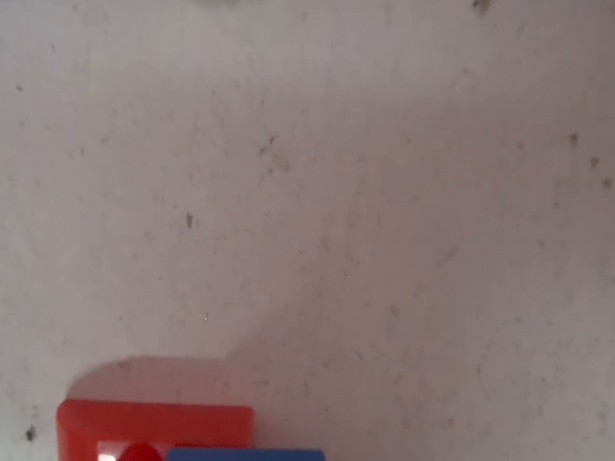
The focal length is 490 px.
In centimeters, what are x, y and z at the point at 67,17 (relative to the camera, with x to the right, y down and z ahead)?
(-5.5, -4.5, 10.8)

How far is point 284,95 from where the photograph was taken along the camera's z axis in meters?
0.111

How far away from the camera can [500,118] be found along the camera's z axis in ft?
0.373

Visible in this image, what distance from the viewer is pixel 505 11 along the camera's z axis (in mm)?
113

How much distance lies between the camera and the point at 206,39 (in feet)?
0.361

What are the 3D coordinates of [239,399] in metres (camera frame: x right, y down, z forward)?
(-0.017, 0.039, 0.115)

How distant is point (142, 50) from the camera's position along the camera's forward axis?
0.359 feet

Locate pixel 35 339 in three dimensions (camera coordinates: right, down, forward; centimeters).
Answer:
(-6.8, 2.5, 11.2)

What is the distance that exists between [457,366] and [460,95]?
0.057 m

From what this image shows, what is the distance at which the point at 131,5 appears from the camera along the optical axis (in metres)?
0.109

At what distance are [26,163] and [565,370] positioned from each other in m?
0.133

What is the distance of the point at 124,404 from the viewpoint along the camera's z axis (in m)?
0.110

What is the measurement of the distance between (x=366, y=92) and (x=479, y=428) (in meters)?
0.078

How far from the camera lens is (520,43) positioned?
113mm

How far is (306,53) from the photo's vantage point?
0.365ft

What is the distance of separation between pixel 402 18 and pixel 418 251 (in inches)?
1.87

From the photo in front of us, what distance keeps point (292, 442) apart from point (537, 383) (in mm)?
59

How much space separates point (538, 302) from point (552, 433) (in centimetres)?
3.0
